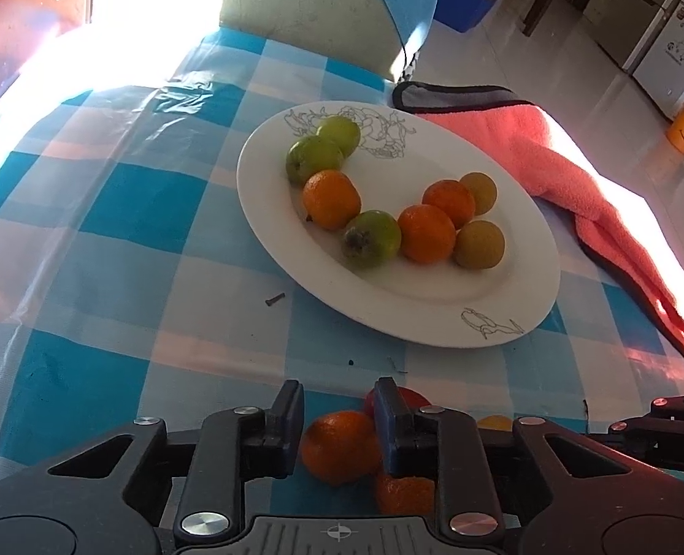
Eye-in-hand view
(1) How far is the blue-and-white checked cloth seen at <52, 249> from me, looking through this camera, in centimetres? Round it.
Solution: The depth is 19 centimetres.
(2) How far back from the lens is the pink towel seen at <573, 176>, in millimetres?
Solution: 318 millimetres from the camera.
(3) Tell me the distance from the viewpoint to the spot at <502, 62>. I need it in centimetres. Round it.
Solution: The camera is 154 centimetres from the spot at <502, 62>.
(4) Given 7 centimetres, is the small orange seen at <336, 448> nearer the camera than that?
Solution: no
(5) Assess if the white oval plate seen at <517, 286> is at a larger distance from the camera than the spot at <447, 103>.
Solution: no
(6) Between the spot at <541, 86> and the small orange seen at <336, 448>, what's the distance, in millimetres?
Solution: Approximately 1791 millimetres.
